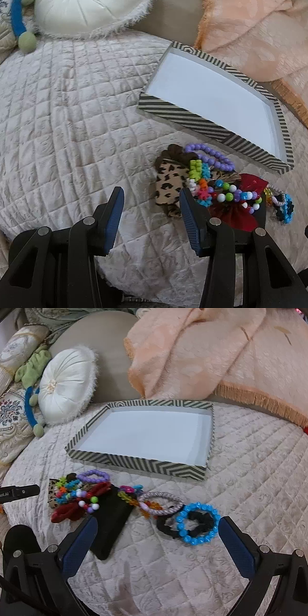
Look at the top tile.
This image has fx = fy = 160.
The segment joining pixel <160, 116> and the quilted bed at <50, 130> has a length of 0.168 m.
Along the camera's viewing axis, the quilted bed at <50, 130> is 0.190 m out.
Pixel <147, 192> and pixel <88, 200> are 0.072 m apart.
Comparing how far pixel <223, 206> and pixel <122, 86> are from the camera, the nearer is pixel <223, 206>.
